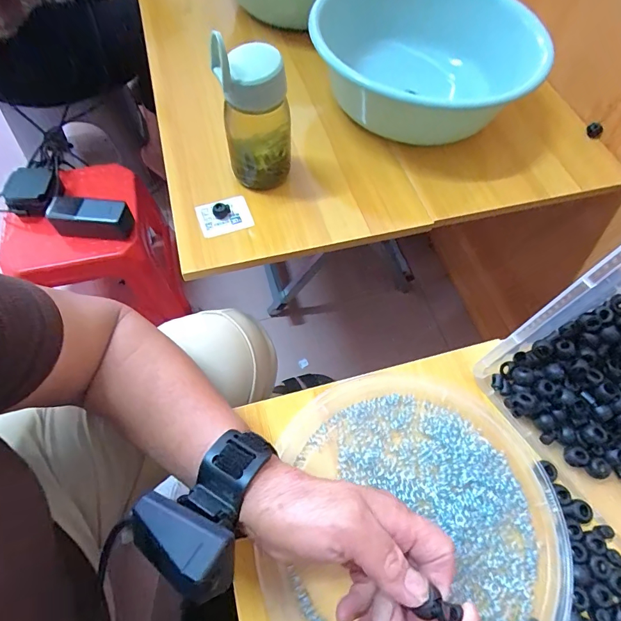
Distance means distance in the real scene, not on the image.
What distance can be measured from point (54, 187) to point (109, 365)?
545 mm

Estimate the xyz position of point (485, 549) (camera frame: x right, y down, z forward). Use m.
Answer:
(0.136, 0.185, 0.304)

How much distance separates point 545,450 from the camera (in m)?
0.347

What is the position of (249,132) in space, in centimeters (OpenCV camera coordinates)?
(-7.1, -20.6, 45.4)

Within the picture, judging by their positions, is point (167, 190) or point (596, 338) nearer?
point (596, 338)

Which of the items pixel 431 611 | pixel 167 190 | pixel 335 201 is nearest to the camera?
pixel 431 611

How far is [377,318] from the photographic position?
1.019m

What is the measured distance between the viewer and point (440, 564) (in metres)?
0.228

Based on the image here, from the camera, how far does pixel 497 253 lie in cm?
91.8

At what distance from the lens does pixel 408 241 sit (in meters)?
0.884

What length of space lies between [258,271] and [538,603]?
666mm

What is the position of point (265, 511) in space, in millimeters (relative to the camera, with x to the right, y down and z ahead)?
(-27, 119, 231)

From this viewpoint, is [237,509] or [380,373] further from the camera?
[380,373]

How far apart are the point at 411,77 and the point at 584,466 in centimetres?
59.2

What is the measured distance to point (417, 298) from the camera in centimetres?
100.3

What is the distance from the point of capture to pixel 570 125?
55.8 cm

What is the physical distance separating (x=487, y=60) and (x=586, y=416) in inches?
18.93

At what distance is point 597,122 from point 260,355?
0.570 metres

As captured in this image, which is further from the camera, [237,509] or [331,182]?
[331,182]

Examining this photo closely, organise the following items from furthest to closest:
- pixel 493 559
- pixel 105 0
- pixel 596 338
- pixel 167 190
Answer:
pixel 167 190, pixel 105 0, pixel 596 338, pixel 493 559

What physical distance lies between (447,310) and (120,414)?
885mm

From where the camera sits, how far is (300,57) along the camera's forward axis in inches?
25.24

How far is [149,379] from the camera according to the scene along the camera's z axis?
296 millimetres
